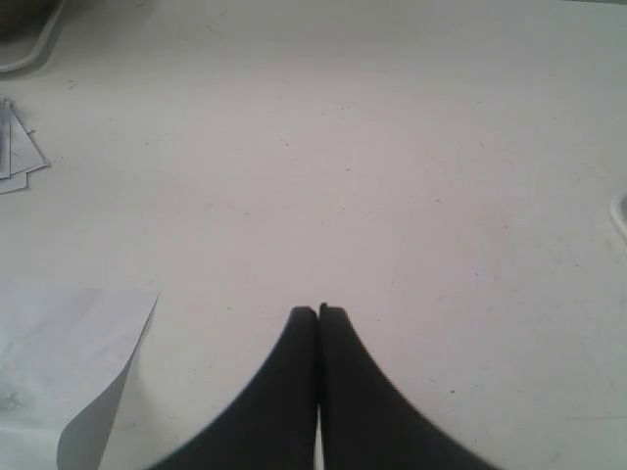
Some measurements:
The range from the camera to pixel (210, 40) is 51.1 cm.
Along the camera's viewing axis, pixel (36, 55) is 45.2 cm out.
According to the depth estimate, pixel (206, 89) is 44.2 cm from the camera.
